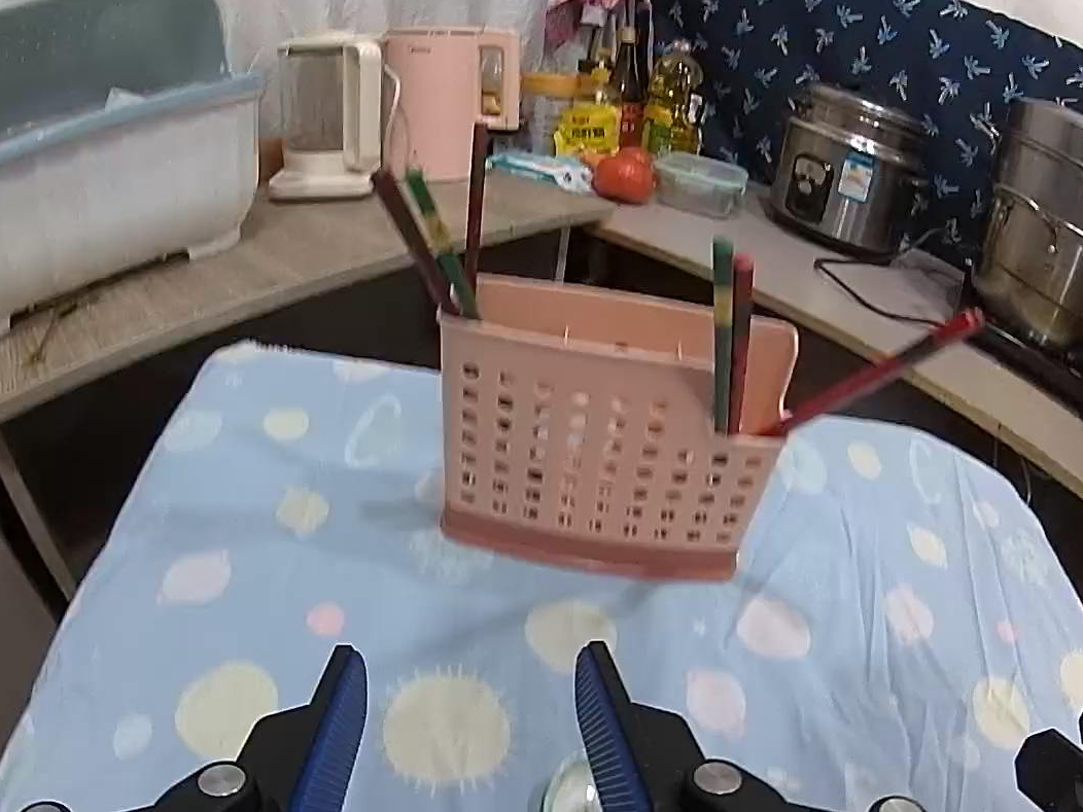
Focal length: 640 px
With col = 1 - int(2 * x / width), which index would the rice cooker get, column 0 or column 1? Answer: column 0
Suppose the lens faces south horizontally: is the rice cooker more to the east or west of the image centre? Answer: west
